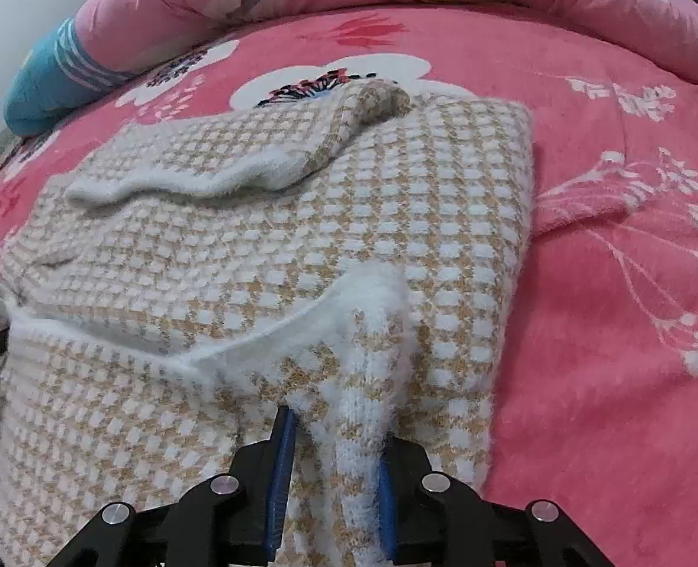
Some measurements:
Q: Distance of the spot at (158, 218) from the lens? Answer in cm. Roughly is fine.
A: About 19 cm
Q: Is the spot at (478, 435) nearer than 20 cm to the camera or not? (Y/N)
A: Y
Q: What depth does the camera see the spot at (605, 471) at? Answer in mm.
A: About 106 mm
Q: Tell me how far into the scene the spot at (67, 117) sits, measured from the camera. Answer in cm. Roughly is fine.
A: About 61 cm
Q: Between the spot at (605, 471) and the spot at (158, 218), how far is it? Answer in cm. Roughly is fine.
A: About 25 cm
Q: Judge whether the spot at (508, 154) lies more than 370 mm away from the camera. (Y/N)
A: N
